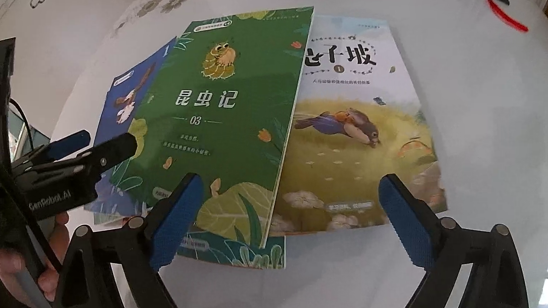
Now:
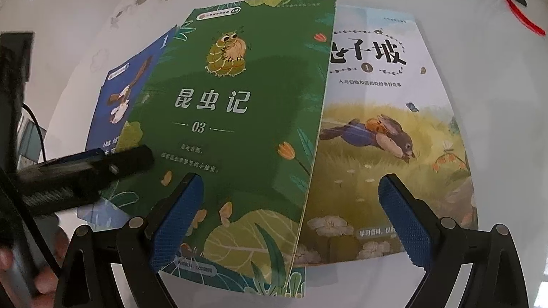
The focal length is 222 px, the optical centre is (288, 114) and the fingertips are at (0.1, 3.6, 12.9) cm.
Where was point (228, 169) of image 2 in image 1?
[218, 152]
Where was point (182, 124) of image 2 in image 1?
[181, 119]
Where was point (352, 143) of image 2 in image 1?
[322, 131]
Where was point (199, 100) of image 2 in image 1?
[196, 98]
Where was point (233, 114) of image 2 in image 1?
[223, 109]
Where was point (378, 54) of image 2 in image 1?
[350, 57]
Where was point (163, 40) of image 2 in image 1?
[164, 49]
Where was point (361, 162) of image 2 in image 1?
[330, 147]
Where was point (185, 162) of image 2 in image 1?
[184, 148]
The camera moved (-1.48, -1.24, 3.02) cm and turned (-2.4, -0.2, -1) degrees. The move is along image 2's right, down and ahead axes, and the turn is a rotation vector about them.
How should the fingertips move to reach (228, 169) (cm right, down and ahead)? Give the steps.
Same point in image 1: (218, 152)
Lens distortion: small
With the camera's turn undone = (218, 152) rotated by (2.4, 0.2, 1) degrees = (219, 141)
Disparity in y = 141 − 169 = -28 px
Pixels from centre = 141 − 114 = 27 px
Depth = (focal length × move down − pixels from centre × move ahead) ÷ disparity = (222 × (-1.24) − 27 × 3.02) ÷ (-28) = (-275.28 − 81.54) ÷ (-28) = -356.82 ÷ (-28) = 12.7 cm
Right of the camera ≈ -3.6 cm
Down from the camera ≈ 3.3 cm
From the fingertips = (right, down, depth) − fingertips = (-3.6, 3.3, 12.7) − (0.1, 3.6, 12.9) = (-3.7, -0.3, -0.2) cm
Between the fingers? maybe
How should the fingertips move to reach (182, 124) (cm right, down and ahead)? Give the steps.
Same point in image 1: (181, 119)
Lens distortion: too large to triangulate
Depth ≈ 14.7 cm
Right of the camera ≈ -7.6 cm
Down from the camera ≈ 0.8 cm
From the fingertips = (right, down, depth) − fingertips = (-7.6, 0.8, 14.7) − (0.1, 3.6, 12.9) = (-7.7, -2.8, 1.8) cm
Between the fingers? no
